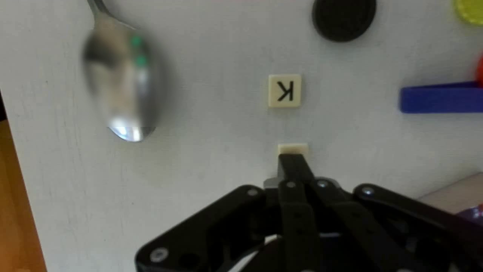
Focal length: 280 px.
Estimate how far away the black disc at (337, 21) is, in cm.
14.0
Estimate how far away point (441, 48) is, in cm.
15.4
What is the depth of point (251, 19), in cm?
14.8
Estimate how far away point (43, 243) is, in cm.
19.9
